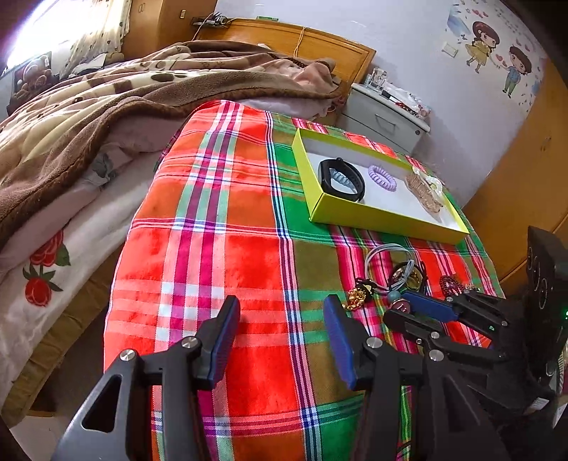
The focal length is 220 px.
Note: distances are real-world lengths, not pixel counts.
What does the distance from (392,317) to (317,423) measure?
3.82 inches

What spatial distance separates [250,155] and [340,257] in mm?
159

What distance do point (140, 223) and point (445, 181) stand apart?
1608 mm

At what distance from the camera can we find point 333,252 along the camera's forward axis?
0.18 m

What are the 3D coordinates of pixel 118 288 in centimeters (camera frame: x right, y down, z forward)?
(-11.1, 3.0, 11.6)

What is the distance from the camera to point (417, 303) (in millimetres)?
159

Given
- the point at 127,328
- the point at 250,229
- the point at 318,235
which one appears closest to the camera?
the point at 127,328

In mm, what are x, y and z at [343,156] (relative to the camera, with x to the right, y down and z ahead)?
(95, -132, 302)

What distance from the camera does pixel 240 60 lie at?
75.3 cm

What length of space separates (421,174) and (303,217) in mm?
268

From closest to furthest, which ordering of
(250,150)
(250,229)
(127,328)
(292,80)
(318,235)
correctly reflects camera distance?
1. (127,328)
2. (250,229)
3. (318,235)
4. (250,150)
5. (292,80)

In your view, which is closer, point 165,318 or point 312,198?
point 165,318

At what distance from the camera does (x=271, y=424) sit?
92 millimetres

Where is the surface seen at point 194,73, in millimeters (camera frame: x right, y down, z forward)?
(-317, -624, 568)

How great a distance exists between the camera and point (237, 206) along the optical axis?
186 millimetres

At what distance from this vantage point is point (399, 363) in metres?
0.07

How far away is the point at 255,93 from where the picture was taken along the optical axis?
460mm

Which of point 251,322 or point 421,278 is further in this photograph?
point 421,278

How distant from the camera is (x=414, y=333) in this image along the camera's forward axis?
130mm

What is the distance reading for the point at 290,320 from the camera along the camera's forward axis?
13.9 centimetres

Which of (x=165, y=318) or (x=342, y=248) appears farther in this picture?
(x=342, y=248)

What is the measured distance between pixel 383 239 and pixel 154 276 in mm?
219

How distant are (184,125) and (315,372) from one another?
14.62 inches
